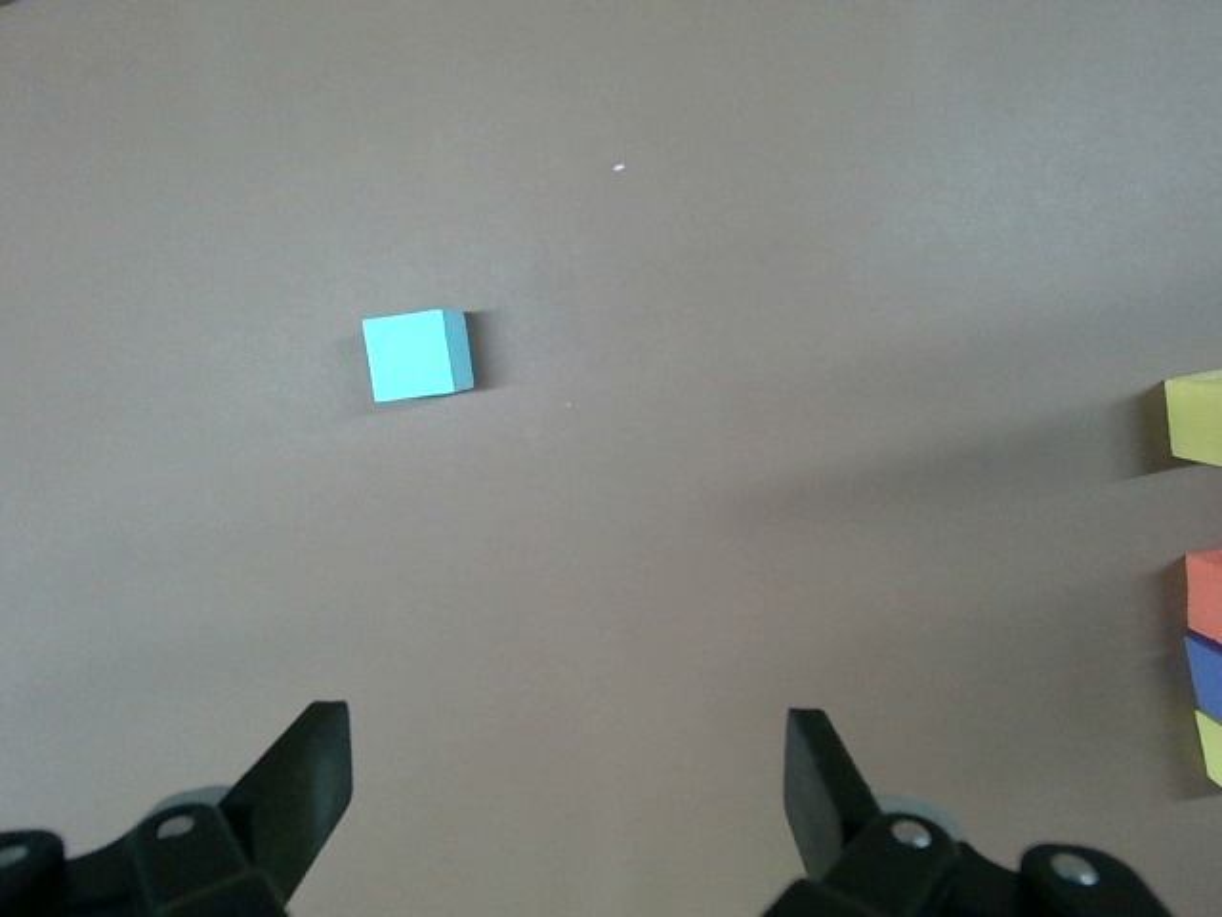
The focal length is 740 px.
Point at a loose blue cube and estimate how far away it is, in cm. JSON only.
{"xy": [417, 354], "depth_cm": 52.0}
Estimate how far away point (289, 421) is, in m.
0.597
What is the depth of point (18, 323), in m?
0.597
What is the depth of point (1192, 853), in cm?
60.7
